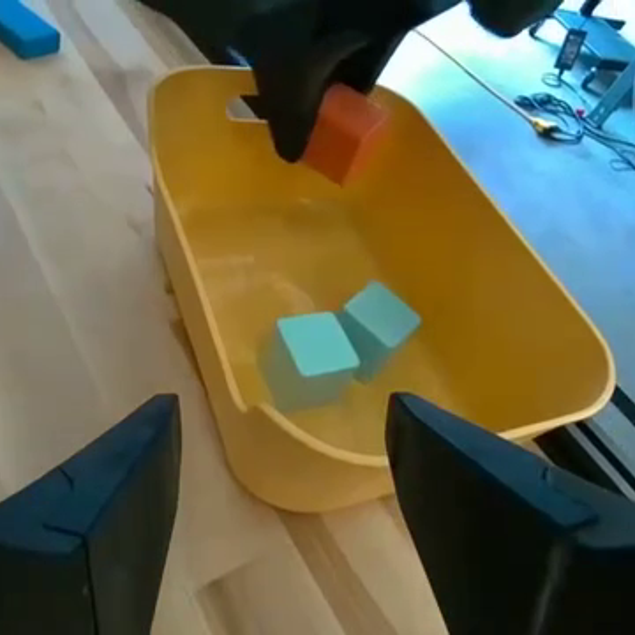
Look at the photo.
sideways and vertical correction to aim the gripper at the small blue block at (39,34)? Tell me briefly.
Translate 0.145 m to the left and 0.100 m up.
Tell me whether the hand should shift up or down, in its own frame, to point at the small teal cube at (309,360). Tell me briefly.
Shift down.
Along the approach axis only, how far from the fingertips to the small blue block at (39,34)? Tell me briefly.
That'd be 0.326 m.
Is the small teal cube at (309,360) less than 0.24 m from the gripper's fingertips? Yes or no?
yes
